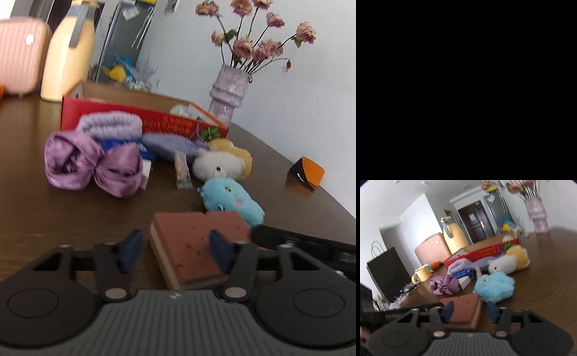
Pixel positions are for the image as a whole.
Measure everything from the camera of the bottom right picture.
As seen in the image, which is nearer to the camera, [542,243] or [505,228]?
[542,243]

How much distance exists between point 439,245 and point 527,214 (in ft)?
4.424

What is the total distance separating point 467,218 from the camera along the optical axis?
4662 millimetres

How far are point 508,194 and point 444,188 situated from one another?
7.419ft

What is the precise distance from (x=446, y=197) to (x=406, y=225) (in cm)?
194.4

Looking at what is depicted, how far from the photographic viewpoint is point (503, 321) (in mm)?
72

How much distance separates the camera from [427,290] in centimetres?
45.2

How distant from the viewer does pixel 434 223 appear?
2858 millimetres

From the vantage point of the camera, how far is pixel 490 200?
8.645 feet

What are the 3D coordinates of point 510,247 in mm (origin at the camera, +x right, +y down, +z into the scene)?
(133, -68, 317)

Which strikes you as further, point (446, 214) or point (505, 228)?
point (446, 214)

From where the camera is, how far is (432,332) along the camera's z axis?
0.191 ft

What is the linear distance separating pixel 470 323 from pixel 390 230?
4815mm

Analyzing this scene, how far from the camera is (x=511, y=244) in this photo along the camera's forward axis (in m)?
0.340

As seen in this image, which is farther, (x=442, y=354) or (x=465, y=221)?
(x=465, y=221)

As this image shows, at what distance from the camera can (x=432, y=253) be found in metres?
0.803

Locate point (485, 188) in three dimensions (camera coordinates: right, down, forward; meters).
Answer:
(0.090, -0.461, 0.469)
